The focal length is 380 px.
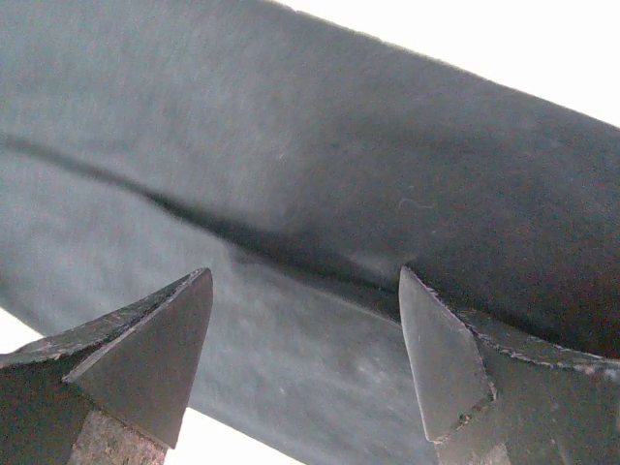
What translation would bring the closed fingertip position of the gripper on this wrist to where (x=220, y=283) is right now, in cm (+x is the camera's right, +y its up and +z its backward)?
(-3.8, -0.5, -2.1)

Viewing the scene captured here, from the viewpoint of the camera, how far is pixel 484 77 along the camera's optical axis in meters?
0.107

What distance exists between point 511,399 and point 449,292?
7.7 cm

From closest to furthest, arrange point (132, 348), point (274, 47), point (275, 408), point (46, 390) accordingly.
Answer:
1. point (46, 390)
2. point (132, 348)
3. point (274, 47)
4. point (275, 408)

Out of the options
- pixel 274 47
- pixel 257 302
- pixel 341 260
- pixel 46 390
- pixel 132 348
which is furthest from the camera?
pixel 257 302

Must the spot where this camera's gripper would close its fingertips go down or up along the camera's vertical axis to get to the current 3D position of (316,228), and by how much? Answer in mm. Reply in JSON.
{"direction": "up", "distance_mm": 19}

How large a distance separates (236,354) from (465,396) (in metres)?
0.128

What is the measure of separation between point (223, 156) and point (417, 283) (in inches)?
3.39

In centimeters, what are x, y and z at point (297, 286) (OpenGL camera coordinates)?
(-0.8, -2.3, -15.7)

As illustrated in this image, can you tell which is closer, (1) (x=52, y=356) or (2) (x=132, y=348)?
(1) (x=52, y=356)

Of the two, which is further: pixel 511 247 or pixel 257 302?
pixel 257 302

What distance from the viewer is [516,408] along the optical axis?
6.0 cm

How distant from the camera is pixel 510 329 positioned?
0.087m

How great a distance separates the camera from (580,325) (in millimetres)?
127

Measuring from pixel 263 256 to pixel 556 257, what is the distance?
10.6 centimetres

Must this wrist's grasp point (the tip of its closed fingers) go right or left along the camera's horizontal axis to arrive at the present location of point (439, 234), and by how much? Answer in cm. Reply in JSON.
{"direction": "right", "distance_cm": 4.7}

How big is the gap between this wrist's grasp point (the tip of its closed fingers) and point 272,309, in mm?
28

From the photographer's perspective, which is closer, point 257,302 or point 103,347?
point 103,347

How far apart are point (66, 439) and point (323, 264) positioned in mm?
97

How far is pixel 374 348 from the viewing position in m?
0.155

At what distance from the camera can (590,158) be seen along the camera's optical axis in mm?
107

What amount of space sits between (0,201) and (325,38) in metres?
0.204

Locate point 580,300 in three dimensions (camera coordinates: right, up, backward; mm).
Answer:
(87, -23, -124)

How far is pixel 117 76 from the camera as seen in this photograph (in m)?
0.146

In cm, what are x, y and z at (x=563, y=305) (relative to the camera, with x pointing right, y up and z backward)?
(8.2, -2.5, -12.6)

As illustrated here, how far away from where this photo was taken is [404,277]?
13.8 centimetres

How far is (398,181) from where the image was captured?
0.414 ft
